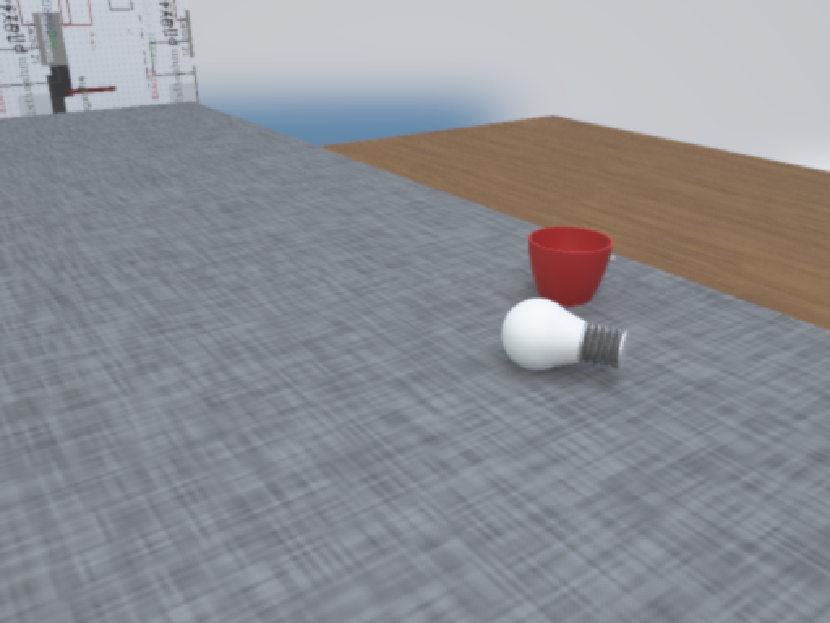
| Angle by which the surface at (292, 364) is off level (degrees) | 0° |
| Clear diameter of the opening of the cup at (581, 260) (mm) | 61 mm |
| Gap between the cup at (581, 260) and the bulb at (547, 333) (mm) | 72 mm |
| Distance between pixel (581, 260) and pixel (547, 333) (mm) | 115 mm |
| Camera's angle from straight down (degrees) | 66° |
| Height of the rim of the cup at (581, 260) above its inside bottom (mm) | 42 mm |
